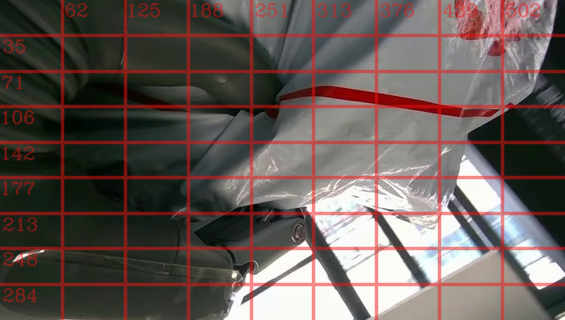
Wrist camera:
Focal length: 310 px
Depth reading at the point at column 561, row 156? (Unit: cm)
27.8
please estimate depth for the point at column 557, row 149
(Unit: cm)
28.0
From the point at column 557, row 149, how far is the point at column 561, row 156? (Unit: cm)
0.6
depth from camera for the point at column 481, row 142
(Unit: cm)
30.0
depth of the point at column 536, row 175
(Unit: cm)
28.2
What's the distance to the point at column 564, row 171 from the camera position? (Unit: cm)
27.5
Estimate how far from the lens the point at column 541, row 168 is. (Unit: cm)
28.1
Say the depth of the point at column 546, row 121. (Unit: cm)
28.6
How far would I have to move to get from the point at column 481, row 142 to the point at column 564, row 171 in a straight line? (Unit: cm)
6.7
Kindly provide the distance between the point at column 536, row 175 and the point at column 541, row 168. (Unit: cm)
0.7
